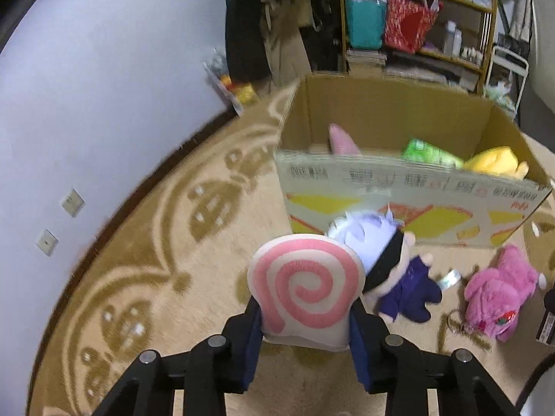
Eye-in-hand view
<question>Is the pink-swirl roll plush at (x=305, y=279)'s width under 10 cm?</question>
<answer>Yes</answer>
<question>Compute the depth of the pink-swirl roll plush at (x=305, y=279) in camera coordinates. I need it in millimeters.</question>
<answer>Approx. 111 mm</answer>
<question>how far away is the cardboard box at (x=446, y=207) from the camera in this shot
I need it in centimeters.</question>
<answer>Approx. 16.7 cm</answer>
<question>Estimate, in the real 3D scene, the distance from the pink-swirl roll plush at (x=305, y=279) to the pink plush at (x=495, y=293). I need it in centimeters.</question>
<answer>Approx. 17.0 cm</answer>
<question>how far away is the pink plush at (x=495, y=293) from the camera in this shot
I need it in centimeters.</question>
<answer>Approx. 15.0 cm</answer>
